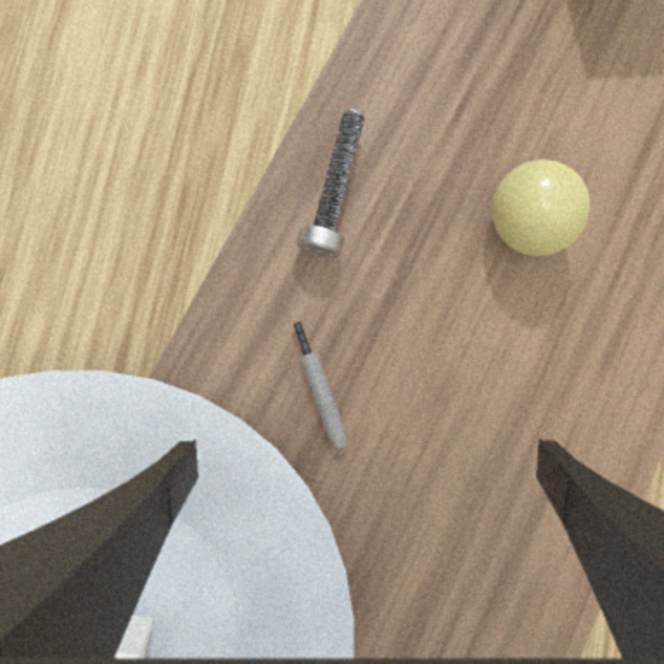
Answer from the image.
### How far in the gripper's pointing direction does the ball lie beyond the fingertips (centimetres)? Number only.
9.0

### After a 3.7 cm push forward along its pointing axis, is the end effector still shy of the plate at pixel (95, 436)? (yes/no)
Yes.

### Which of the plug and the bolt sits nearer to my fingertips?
plug

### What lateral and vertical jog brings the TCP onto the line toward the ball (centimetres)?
right 6.8; up 6.5

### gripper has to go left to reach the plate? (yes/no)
Yes.

